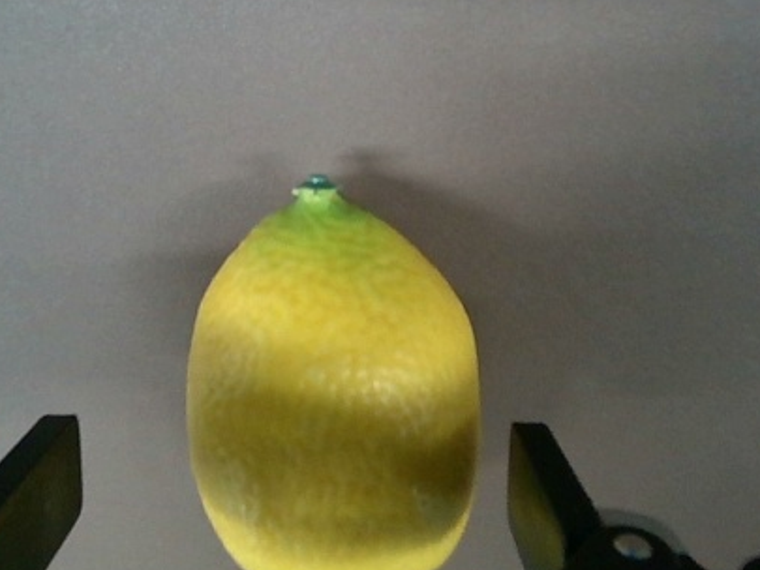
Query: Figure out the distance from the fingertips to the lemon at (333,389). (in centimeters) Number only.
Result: 4.6
